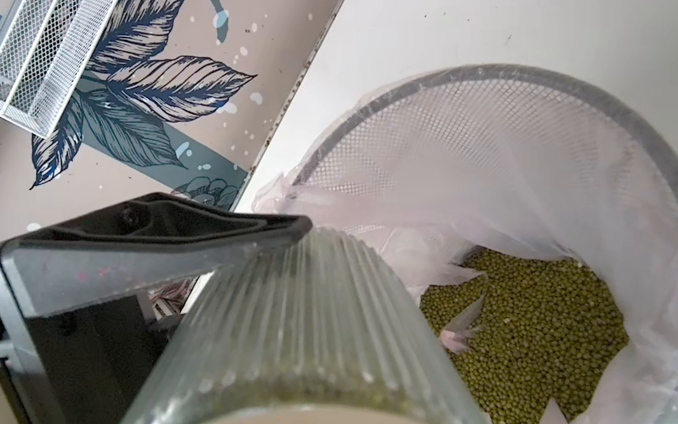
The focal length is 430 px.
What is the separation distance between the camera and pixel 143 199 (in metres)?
0.128

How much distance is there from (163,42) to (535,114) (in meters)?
0.543

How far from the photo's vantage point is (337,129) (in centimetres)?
29.9

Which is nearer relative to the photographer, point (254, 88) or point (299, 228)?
point (299, 228)

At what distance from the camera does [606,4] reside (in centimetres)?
52.5

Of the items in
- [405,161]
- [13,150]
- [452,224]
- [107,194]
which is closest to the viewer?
[405,161]

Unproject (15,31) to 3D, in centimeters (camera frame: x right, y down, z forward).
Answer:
(-35.9, -18.5, 46.2)

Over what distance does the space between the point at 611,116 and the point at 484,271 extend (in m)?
0.264

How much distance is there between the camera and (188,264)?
0.366ft

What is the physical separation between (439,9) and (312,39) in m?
0.258

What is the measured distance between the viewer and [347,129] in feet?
0.982

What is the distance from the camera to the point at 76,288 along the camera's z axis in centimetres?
11.0

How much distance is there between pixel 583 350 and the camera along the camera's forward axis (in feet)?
1.286

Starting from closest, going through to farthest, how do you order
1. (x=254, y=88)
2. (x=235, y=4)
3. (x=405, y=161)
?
(x=405, y=161), (x=235, y=4), (x=254, y=88)

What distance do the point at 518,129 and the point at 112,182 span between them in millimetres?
575

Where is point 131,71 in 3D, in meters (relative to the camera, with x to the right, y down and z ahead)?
(-0.296, -0.183, 0.602)

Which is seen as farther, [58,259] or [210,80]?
[210,80]

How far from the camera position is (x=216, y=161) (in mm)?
754

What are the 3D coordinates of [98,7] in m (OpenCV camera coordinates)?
(-0.265, -0.208, 0.470)

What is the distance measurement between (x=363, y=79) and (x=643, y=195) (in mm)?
494

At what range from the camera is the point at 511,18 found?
581 millimetres

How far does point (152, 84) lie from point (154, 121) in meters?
0.050

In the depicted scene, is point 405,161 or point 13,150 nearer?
point 405,161
